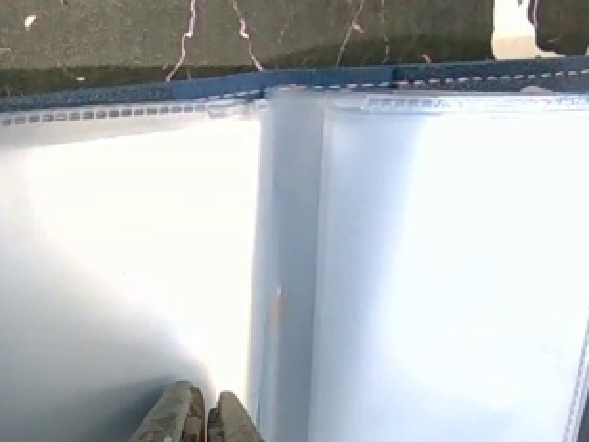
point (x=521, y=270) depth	15.1cm
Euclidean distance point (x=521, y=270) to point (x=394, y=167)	3.2cm
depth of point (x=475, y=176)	14.3cm
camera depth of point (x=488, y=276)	14.9cm
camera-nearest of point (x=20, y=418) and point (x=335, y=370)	point (x=20, y=418)
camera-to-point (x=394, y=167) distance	13.9cm
